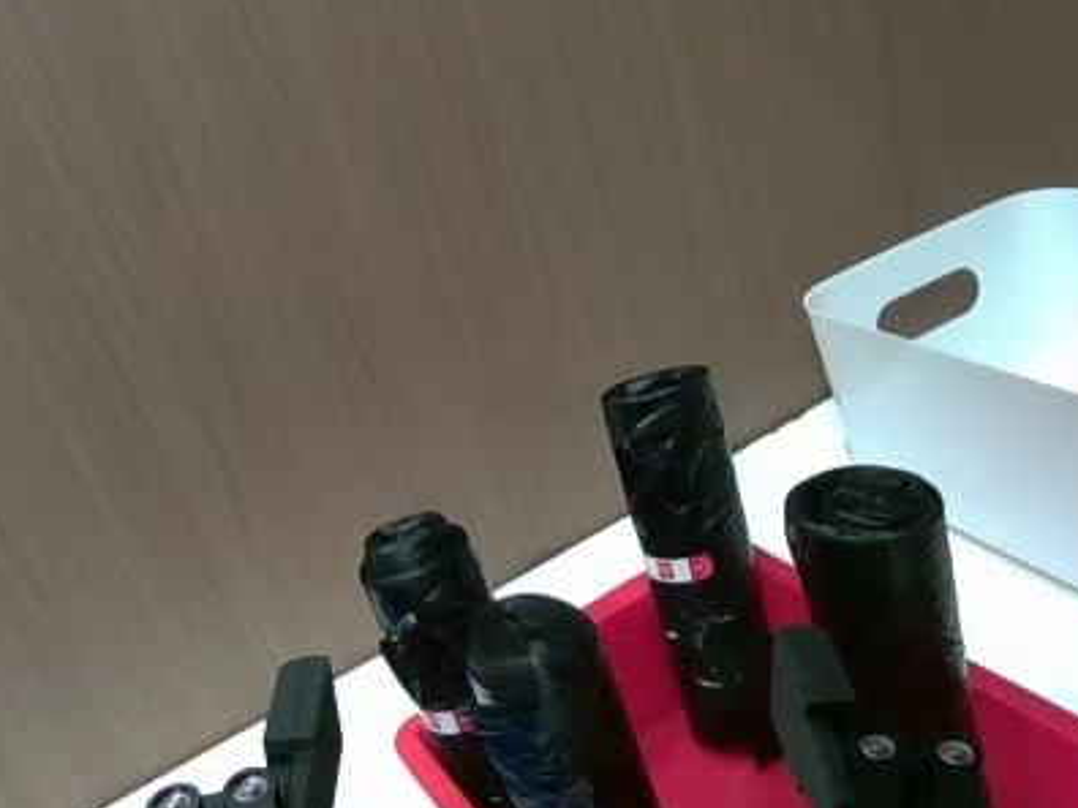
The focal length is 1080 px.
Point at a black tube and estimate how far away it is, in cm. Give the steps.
Pixel: (660, 414)
Opposite edges: (651, 579), (753, 551)
Apparent span = √((753 − 651)² + (579 − 551)²) = 106 px
Actual span ≈ 4.4 cm
Depth = focal length × actual span / apparent span = 1080 × 4.4 / 106 = 44.8 cm
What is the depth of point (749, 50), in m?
0.651
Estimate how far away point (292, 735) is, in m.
0.167
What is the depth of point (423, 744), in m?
0.414
